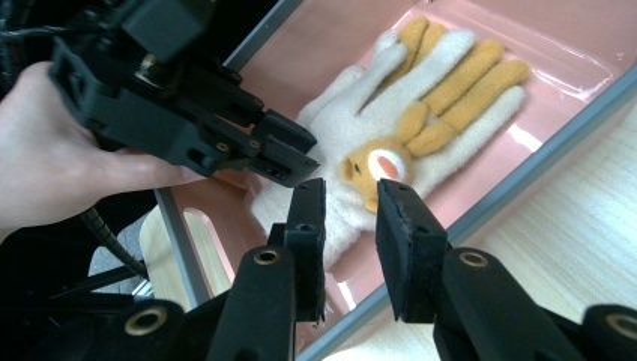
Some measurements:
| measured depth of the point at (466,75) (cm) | 21 |
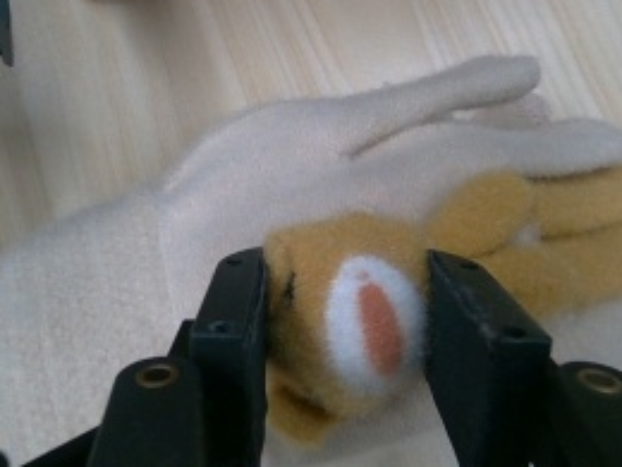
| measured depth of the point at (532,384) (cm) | 7 |
